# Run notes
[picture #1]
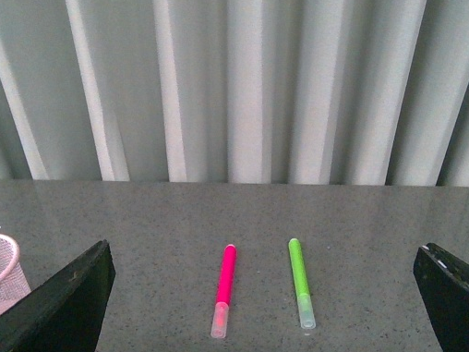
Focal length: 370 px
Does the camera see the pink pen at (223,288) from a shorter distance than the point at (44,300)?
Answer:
Nope.
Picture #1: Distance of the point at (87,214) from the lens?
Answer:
Approx. 57.4 cm.
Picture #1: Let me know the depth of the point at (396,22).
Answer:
Approx. 51.2 cm.
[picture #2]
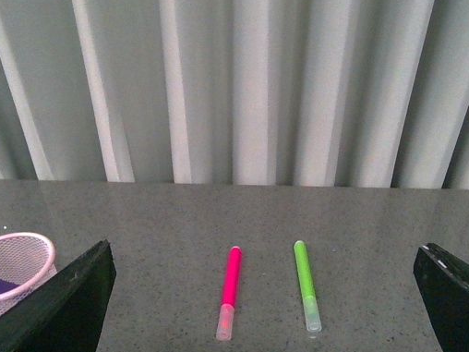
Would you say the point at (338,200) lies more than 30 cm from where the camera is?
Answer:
Yep.
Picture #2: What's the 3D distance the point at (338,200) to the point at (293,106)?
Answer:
Approx. 17.2 cm.
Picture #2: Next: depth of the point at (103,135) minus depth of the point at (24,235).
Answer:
Approx. 24.0 cm.
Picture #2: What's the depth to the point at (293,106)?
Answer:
Approx. 61.5 cm.
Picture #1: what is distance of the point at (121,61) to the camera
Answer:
Approx. 57.5 cm.
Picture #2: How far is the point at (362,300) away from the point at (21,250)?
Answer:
Approx. 37.8 cm.
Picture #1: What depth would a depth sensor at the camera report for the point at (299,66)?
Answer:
Approx. 56.9 cm.
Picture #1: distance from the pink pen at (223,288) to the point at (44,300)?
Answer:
Approx. 36.6 cm.
